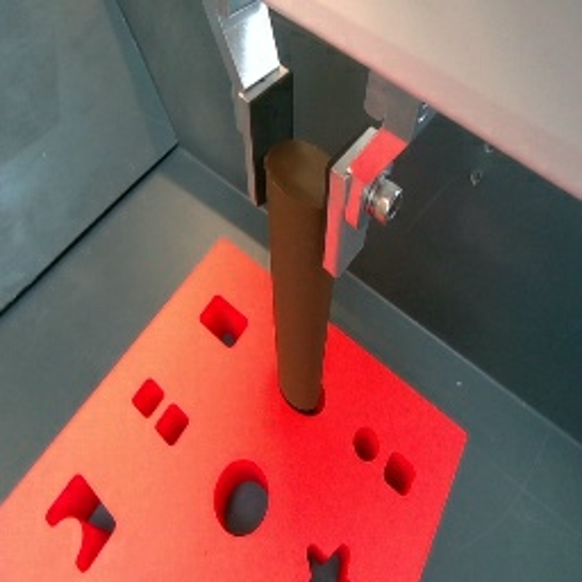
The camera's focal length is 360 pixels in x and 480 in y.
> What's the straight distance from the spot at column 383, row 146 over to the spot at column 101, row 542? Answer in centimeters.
about 25 cm
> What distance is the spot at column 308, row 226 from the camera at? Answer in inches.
about 5 in
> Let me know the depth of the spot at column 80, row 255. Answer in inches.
about 15 in
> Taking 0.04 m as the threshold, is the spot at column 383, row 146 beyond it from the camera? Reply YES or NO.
YES
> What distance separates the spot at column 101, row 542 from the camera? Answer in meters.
about 0.23 m
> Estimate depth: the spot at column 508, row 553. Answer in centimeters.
about 26 cm
